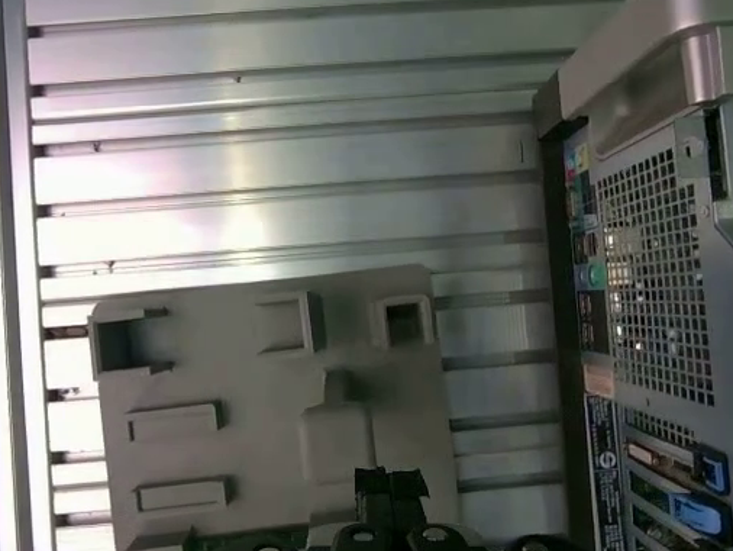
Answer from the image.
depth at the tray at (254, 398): 35.9 centimeters
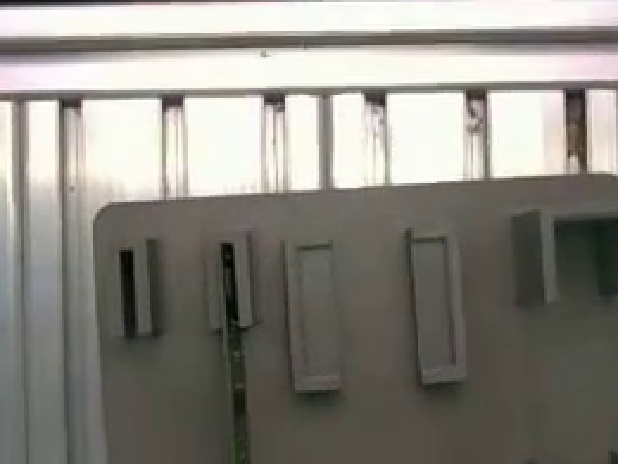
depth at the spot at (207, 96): 37.3 centimeters
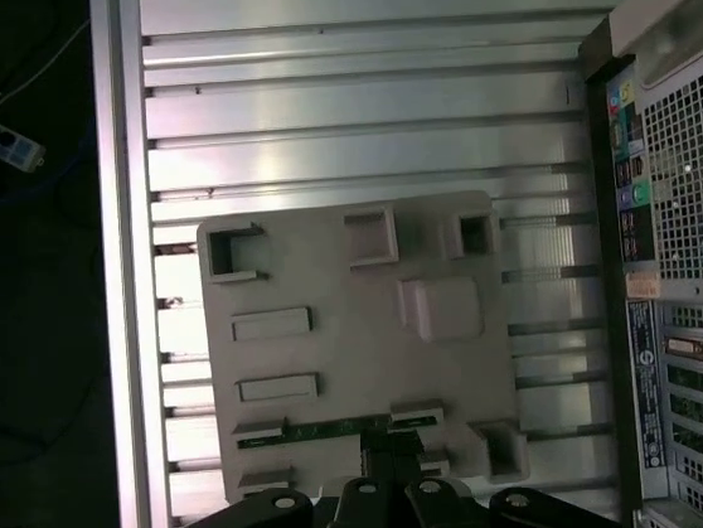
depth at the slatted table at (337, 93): 37.5 centimeters
